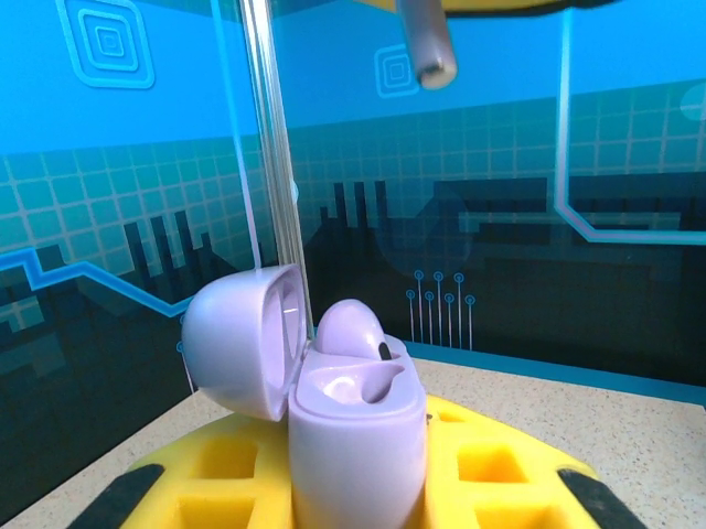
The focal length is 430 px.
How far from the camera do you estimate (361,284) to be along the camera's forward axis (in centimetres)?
84.4

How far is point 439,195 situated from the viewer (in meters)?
0.712

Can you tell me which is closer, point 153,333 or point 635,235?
point 635,235

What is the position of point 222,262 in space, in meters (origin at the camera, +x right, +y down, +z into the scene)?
(-0.229, -0.002, 0.753)

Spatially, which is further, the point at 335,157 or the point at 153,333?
the point at 335,157

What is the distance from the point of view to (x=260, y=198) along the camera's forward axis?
82.6cm

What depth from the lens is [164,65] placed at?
0.639 meters

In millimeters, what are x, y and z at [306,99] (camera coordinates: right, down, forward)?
(-85, -299, 779)

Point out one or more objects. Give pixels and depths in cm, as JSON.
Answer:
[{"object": "case", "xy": [356, 434], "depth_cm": 5.3}]

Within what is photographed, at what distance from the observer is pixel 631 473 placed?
0.460m

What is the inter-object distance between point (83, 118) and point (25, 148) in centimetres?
8.0

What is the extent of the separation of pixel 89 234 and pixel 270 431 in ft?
1.947

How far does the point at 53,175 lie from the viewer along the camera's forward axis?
1.698ft

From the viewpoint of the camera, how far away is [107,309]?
0.581 m

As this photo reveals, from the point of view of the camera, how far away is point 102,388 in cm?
57.9

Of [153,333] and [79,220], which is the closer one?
[79,220]

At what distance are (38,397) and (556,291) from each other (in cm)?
72.1

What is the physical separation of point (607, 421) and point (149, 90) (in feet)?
2.527
